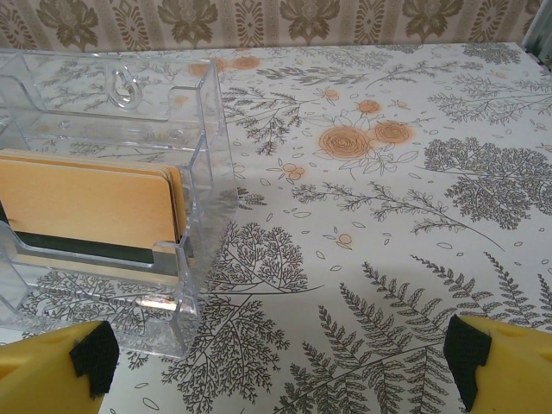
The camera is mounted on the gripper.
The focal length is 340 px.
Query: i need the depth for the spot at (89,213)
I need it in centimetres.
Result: 15.3 centimetres
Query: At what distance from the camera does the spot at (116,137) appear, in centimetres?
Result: 27.6 centimetres
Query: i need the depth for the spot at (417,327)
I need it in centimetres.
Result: 16.9 centimetres
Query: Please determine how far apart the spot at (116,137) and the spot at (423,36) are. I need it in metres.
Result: 0.374 metres
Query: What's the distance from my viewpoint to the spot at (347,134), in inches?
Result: 10.7 inches
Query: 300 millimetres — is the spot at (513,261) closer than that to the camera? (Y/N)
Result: Y
